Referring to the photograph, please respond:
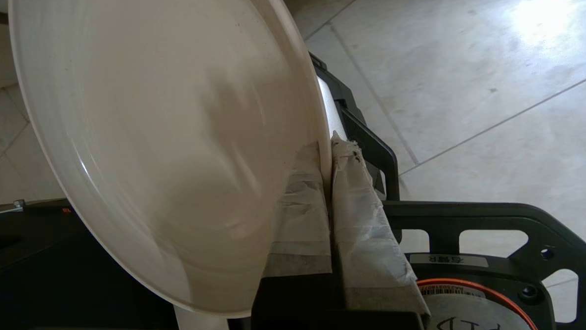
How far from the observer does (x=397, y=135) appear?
24.95 inches

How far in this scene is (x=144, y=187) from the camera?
0.661ft

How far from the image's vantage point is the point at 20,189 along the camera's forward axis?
1.09 meters

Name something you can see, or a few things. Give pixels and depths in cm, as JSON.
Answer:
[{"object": "cream-beige plate", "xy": [154, 136], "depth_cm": 19.3}]

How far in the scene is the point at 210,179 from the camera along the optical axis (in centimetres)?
19.2

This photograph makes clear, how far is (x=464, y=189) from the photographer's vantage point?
2.002ft

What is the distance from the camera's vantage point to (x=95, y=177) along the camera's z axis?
199 millimetres

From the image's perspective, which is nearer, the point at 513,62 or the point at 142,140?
the point at 142,140

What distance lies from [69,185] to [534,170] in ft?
2.19

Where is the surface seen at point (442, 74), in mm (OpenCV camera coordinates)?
(265, -159, 560)

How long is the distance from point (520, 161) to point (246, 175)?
571 millimetres

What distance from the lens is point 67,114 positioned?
187 mm

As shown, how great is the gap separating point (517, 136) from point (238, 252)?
1.849 feet

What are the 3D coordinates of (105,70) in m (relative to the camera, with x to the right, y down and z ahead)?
(-0.103, -0.052, 0.179)

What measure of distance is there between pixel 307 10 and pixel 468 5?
0.28 metres

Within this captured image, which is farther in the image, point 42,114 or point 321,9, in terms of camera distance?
point 321,9

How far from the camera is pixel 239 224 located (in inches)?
7.41
